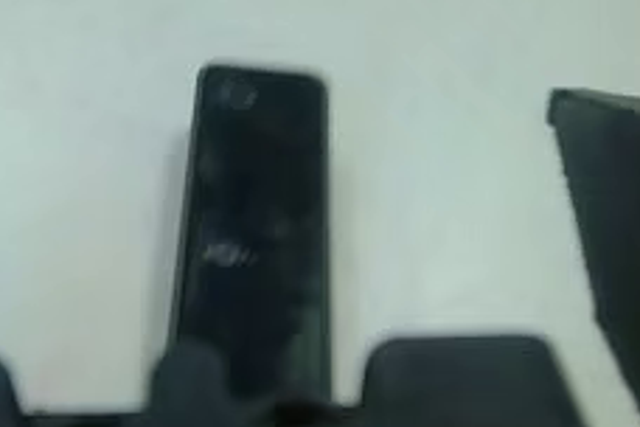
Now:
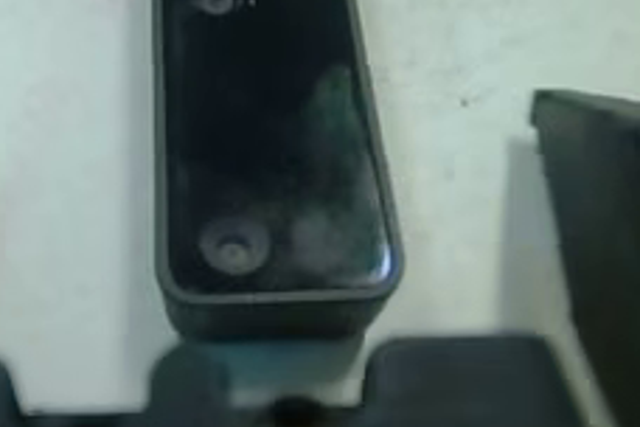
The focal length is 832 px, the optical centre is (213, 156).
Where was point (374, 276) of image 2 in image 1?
out of view
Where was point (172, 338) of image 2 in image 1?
out of view
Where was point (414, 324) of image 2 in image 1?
out of view
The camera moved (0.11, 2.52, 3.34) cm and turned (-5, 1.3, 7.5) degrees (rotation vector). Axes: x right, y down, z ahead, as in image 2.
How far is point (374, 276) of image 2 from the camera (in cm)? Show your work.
In image 1: out of view, so can't triangulate
Estimated depth: about 9.0 cm
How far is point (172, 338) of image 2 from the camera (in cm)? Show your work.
In image 1: out of view, so can't triangulate
Estimated depth: about 10.5 cm
